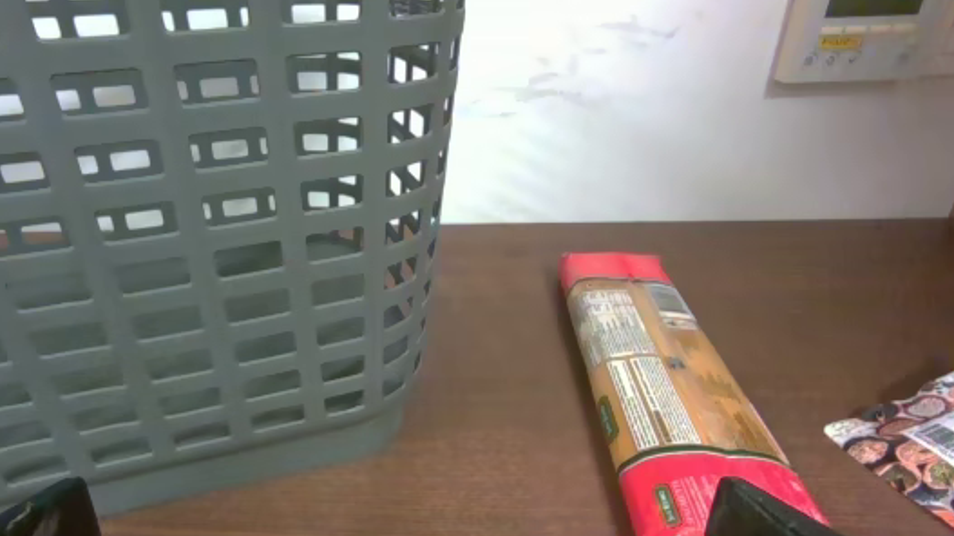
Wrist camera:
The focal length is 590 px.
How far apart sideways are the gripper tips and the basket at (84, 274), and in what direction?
It comes to 11.8 cm left.
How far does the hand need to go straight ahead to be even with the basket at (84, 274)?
The basket at (84, 274): 12.3 cm.
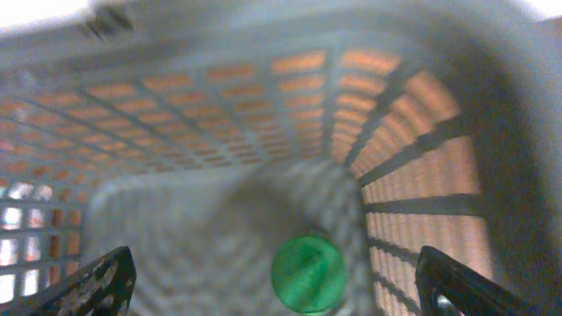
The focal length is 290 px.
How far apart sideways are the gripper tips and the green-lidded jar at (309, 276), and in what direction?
It comes to 2.6 cm right.
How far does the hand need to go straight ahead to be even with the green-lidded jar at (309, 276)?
The green-lidded jar at (309, 276): 11.0 cm.
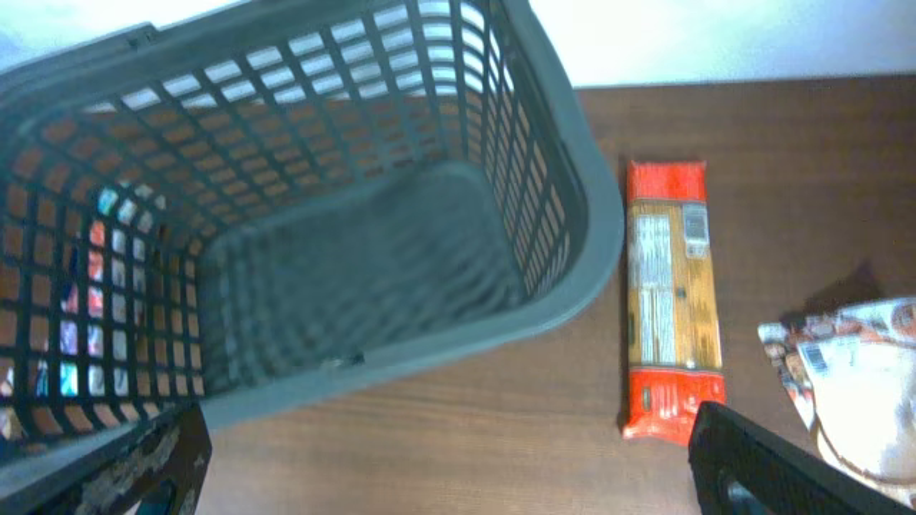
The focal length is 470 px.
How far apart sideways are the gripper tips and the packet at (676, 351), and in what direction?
It comes to 21.7 cm right.
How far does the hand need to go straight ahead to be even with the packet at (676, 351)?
The packet at (676, 351): 30.6 cm.
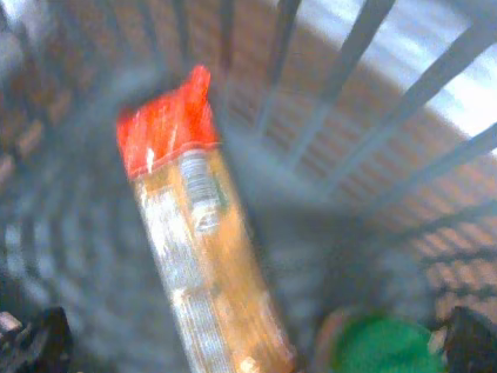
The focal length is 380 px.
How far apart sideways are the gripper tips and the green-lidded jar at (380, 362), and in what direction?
It comes to 7.3 cm right.
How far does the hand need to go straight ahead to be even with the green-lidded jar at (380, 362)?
The green-lidded jar at (380, 362): 10.0 cm.
